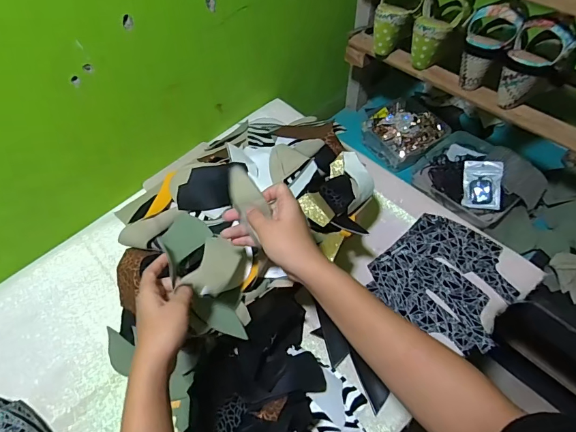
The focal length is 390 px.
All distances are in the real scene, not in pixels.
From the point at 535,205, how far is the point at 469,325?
1.282 ft

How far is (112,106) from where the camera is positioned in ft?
2.053

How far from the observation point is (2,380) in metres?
0.571

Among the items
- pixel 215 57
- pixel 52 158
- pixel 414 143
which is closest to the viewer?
pixel 52 158

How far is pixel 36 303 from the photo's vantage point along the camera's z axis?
633 millimetres

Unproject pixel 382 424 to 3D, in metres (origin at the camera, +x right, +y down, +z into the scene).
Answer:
(0.124, 0.277, 0.537)

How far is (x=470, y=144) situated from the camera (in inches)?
36.10

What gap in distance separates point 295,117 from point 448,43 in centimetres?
31.7

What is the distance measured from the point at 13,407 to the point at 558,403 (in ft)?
4.320

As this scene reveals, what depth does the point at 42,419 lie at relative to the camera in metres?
0.533

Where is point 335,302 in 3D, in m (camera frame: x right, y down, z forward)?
(0.046, 0.086, 0.395)

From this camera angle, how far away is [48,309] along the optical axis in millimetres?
628

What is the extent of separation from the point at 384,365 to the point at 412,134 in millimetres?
653

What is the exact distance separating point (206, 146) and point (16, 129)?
0.353 meters

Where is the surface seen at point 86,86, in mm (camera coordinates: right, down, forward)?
(-304, -196, 569)

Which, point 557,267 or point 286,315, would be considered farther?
point 557,267

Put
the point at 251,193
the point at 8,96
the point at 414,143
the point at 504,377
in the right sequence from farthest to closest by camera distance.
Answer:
the point at 504,377 → the point at 414,143 → the point at 8,96 → the point at 251,193

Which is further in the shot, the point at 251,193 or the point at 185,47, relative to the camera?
the point at 185,47

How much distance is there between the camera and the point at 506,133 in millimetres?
1002

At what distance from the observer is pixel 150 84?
650 millimetres

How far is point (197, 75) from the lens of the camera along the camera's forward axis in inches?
27.50

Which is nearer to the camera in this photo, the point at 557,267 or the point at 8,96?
the point at 8,96

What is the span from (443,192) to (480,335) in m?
0.321
